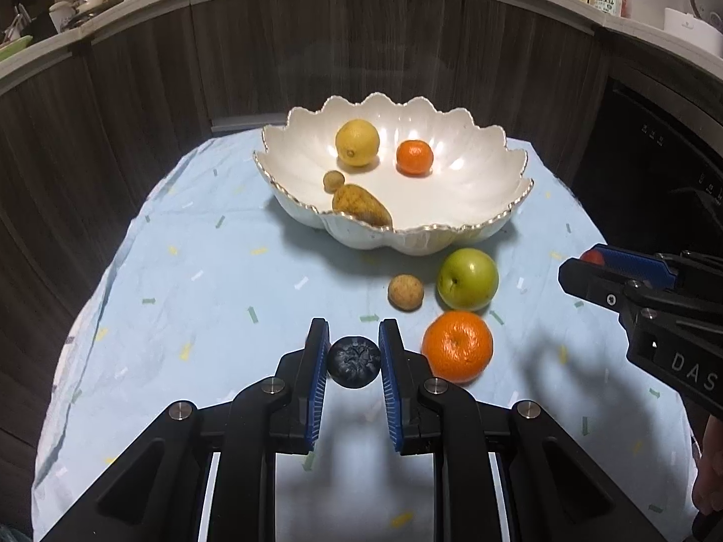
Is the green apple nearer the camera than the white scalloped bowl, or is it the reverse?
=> green apple
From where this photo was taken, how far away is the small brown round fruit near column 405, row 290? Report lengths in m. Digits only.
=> 0.220
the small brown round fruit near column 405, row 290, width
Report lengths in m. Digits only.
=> 0.027
